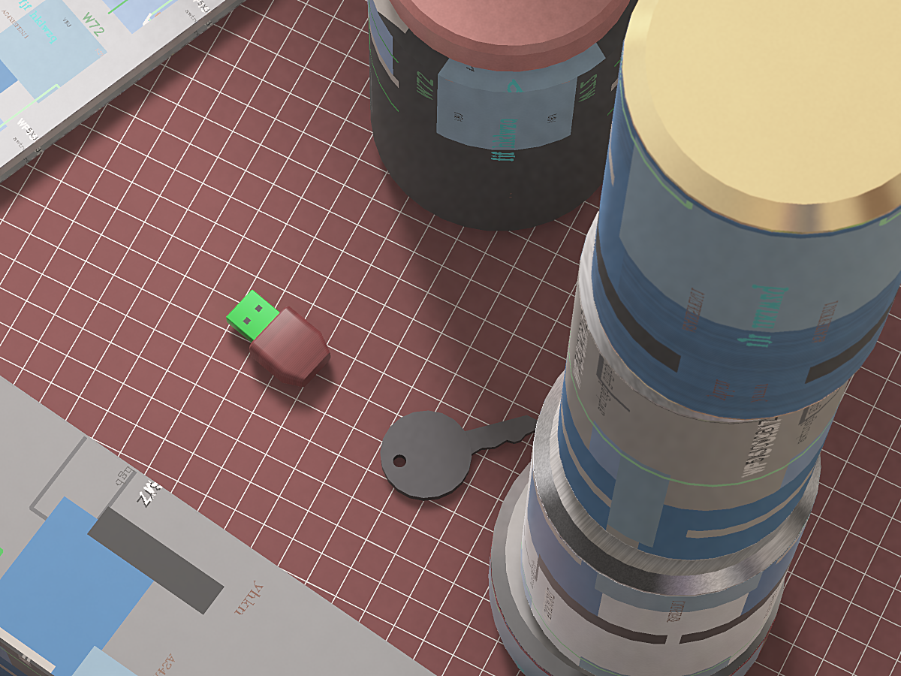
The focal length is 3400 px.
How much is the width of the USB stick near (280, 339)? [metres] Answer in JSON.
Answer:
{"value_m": 0.019}
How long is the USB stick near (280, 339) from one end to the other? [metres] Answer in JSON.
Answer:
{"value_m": 0.033}
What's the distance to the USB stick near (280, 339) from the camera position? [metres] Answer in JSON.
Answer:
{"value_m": 1.020}
